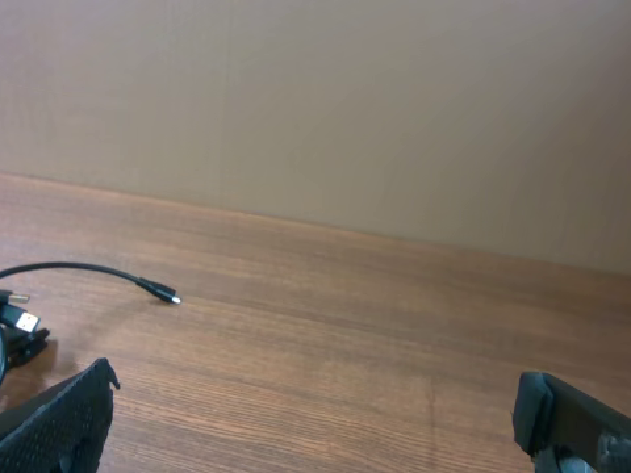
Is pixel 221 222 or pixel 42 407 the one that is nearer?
pixel 42 407

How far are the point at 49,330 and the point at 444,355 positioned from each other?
0.36 metres

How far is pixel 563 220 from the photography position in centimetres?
58.3

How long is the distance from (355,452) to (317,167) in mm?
398

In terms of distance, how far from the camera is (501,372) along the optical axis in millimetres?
386

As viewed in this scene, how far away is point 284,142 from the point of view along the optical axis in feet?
1.96

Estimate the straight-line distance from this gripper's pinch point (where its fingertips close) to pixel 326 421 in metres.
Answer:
0.24

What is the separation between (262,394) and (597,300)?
0.44 meters

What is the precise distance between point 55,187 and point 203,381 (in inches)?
18.84

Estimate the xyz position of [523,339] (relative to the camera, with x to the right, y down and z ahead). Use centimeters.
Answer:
(21.5, 10.6, 43.5)

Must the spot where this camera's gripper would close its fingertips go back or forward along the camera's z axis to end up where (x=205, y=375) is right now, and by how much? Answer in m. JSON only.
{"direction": "forward", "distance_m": 0.251}

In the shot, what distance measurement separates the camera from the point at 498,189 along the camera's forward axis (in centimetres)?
58.0

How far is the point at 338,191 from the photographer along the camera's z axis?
61.6cm

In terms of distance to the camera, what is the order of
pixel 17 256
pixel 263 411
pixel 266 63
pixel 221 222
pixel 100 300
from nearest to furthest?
pixel 263 411 → pixel 100 300 → pixel 17 256 → pixel 266 63 → pixel 221 222

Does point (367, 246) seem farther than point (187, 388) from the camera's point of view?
Yes

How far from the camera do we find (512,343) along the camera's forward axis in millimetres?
427

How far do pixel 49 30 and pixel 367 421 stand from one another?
640mm

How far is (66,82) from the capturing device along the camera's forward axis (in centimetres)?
60.8

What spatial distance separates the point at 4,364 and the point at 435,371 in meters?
0.33

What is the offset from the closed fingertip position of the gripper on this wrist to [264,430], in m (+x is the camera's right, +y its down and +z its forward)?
(-0.037, 0.104, 0.209)

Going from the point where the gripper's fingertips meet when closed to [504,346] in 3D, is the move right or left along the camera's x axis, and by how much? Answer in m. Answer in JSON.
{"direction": "right", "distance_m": 0.187}

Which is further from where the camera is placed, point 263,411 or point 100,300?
point 100,300

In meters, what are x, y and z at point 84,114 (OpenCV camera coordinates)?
(-0.338, -0.179, 0.625)

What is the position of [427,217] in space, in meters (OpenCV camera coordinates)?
(0.162, -0.028, 0.612)

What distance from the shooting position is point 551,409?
8.4 centimetres

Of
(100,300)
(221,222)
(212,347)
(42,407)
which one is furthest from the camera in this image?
(221,222)

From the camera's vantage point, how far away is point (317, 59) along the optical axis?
1.792ft
